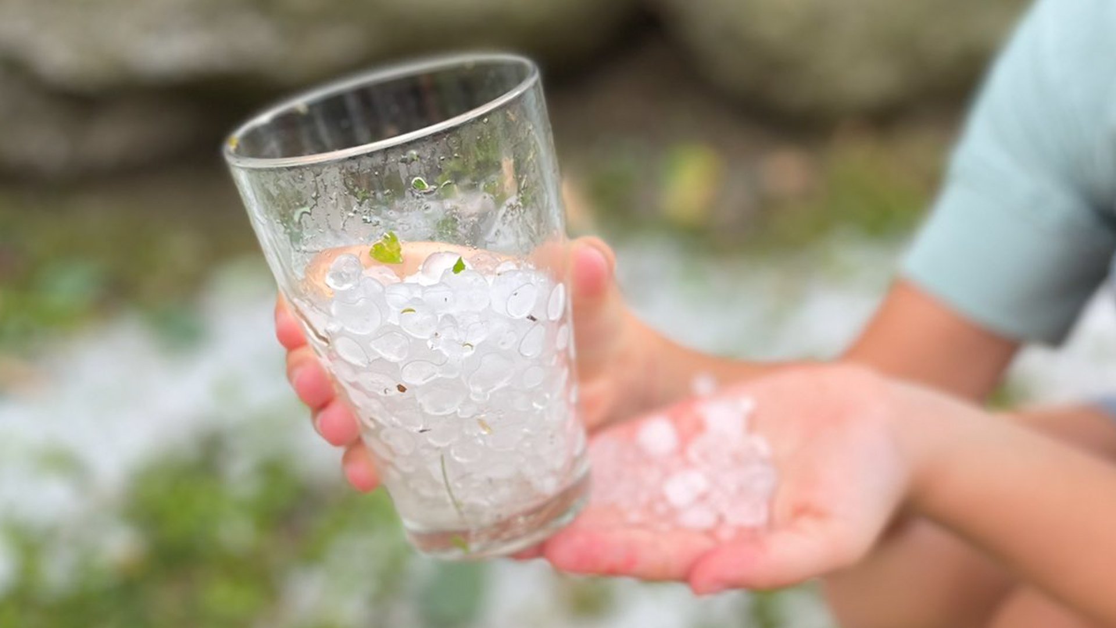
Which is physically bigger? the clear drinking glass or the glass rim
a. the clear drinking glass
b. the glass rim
a
